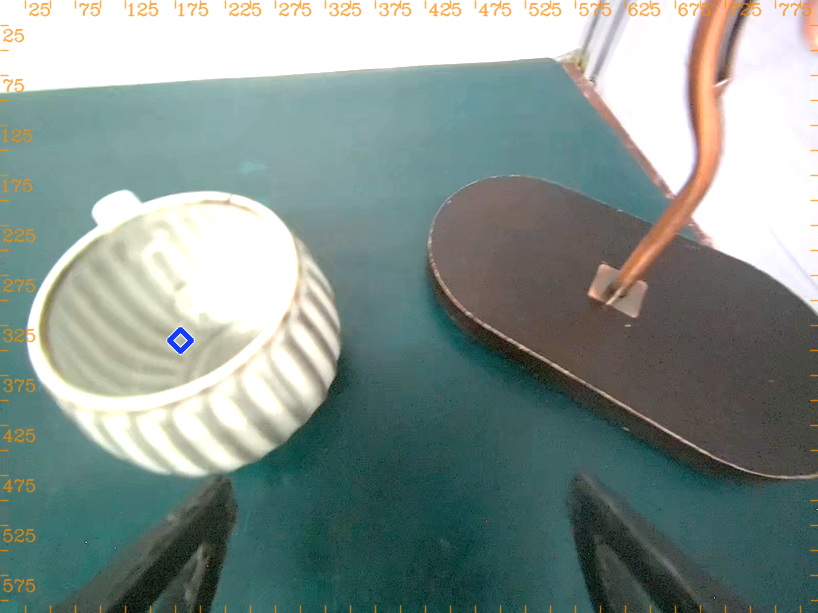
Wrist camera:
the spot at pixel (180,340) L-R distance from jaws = Left by 105 millimetres.
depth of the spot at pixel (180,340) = 173 millimetres.
